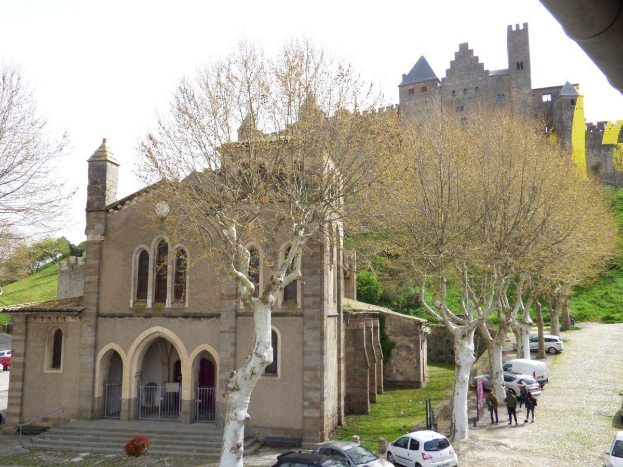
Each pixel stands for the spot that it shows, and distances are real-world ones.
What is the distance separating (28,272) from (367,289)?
98.2ft

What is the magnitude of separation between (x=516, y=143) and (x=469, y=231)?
18.3ft

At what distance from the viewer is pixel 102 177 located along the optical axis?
23.3m

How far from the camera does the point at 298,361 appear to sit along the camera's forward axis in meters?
20.1

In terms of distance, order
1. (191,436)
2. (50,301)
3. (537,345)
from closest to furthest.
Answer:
(191,436)
(50,301)
(537,345)

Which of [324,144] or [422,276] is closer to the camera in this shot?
[324,144]

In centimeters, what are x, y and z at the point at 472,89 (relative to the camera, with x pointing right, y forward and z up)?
(2376, 7388, 2124)

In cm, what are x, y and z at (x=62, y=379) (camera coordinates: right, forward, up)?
(-1089, 2192, -639)

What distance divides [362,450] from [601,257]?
94.8ft

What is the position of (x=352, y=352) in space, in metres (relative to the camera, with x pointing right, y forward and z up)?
(2.11, 25.56, -6.05)

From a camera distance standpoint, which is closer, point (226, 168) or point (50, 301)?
point (226, 168)

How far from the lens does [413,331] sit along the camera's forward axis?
32094 millimetres

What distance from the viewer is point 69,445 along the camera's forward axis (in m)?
19.3

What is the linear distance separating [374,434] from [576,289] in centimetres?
3960

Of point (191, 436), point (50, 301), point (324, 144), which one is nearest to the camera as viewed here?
point (324, 144)

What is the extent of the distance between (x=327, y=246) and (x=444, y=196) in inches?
208

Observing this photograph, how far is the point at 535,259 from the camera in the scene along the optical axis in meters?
20.3

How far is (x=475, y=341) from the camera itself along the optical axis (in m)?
40.8

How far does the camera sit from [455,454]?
51.8ft

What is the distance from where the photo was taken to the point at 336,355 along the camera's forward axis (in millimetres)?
22703

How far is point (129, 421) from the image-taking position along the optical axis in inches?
821

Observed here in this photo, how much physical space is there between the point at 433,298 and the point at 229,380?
9.02 meters
